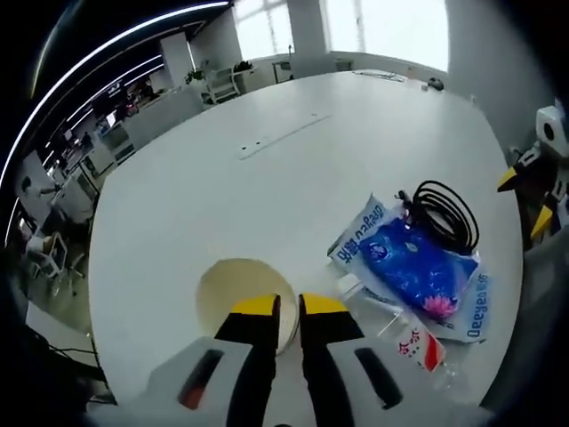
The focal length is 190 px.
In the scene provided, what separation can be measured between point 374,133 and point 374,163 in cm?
12.5

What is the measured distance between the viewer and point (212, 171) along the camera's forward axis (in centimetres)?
34.7

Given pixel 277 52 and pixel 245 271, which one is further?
pixel 277 52

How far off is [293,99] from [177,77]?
5145mm

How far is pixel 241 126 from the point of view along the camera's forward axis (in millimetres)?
481

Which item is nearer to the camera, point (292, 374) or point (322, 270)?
point (292, 374)

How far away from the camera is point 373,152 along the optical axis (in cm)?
32.2

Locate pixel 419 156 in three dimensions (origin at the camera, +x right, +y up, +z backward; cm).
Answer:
(26.2, 11.3, -30.3)

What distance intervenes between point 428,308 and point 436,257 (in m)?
0.056

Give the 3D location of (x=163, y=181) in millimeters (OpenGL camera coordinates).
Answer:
(-295, 70, -359)

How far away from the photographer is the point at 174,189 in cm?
32.9

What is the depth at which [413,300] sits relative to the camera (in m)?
0.132

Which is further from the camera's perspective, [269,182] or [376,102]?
[376,102]

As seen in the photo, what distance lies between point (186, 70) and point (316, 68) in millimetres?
4387

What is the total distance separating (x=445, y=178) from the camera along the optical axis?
10.05 inches

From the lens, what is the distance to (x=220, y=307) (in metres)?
0.102

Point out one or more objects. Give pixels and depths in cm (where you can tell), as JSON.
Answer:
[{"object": "plastic bottle", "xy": [396, 327], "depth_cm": 9.8}, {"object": "paper cup", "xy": [238, 294], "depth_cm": 10.3}, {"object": "blue packet", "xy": [411, 271], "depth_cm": 15.0}, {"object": "coiled black cable", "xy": [444, 213]}, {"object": "white table", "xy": [267, 187], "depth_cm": 28.9}]

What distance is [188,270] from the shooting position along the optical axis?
0.206 meters
